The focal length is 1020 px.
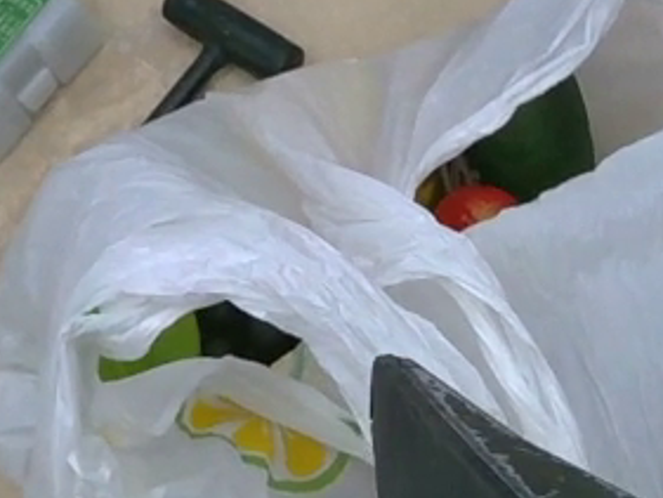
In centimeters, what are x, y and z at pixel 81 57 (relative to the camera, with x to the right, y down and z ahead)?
(-12.4, -9.4, 48.7)

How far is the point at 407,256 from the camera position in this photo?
0.256 m

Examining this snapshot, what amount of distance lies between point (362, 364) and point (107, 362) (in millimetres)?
59

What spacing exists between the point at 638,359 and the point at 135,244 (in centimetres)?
15.7

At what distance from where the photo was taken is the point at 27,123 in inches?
19.00

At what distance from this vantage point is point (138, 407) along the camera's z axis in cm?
23.7

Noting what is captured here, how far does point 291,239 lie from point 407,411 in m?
0.101

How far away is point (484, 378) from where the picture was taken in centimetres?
24.5

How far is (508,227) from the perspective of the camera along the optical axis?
312mm

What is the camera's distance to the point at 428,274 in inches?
9.88

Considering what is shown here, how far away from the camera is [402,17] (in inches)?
19.10

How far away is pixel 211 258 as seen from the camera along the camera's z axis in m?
0.218

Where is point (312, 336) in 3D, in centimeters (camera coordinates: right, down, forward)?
(-0.5, 1.9, 22.2)
